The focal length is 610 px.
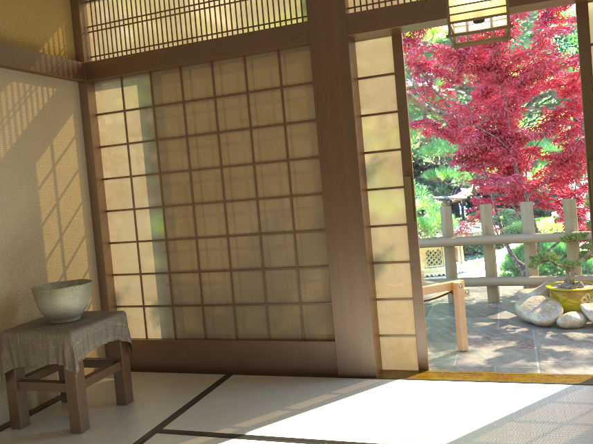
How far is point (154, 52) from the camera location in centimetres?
435

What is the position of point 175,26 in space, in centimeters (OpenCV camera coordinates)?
(-88, -142, 438)

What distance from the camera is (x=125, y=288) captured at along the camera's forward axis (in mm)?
4716

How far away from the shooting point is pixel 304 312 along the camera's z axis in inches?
167

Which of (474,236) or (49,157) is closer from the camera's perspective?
(49,157)

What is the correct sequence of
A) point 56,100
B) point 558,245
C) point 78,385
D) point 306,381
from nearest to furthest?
1. point 78,385
2. point 306,381
3. point 56,100
4. point 558,245

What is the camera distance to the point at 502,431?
10.0 feet

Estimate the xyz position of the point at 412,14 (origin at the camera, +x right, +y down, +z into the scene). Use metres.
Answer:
(0.71, -1.28, 3.75)

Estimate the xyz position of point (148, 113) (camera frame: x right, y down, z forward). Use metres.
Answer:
(-1.11, -0.81, 4.52)

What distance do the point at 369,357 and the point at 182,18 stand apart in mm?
2711

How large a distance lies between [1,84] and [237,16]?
163cm

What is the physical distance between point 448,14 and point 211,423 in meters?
2.49

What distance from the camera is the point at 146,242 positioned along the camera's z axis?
4.62 m

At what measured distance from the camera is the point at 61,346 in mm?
3432

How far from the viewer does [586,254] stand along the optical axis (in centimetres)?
558

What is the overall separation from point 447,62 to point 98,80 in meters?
3.63

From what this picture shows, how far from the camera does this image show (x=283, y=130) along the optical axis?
4179mm

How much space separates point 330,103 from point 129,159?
5.41 feet

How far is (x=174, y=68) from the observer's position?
4.40 m

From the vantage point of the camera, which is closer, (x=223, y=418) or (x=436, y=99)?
(x=223, y=418)

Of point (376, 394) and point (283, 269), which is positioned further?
point (283, 269)

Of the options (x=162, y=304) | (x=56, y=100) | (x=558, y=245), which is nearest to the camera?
(x=56, y=100)

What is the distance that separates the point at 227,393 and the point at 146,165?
1785mm
